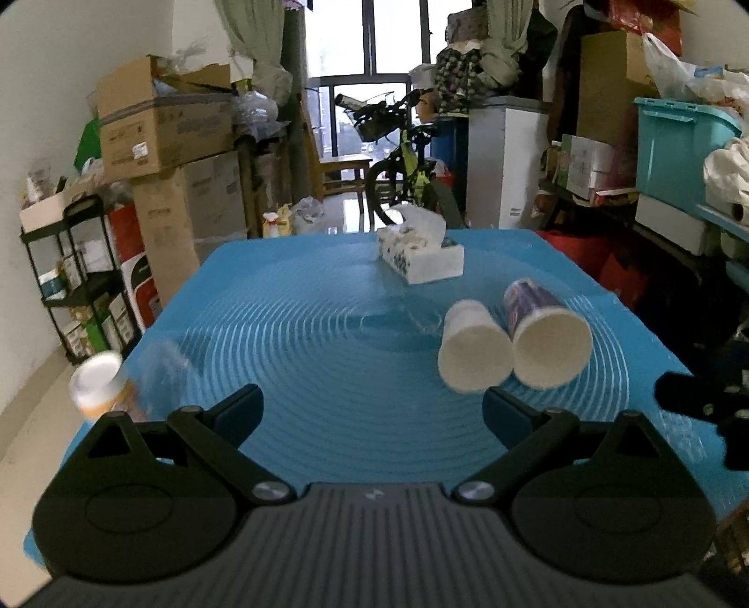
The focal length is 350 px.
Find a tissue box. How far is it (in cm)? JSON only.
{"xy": [419, 255], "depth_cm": 46.5}
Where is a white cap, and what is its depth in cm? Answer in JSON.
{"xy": [101, 384], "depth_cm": 18.8}
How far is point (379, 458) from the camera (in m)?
0.243
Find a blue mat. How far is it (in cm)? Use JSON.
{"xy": [290, 374], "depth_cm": 32.8}
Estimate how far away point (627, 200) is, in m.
0.808
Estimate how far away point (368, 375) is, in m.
0.325
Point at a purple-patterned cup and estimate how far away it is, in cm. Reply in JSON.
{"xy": [546, 334], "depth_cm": 27.9}
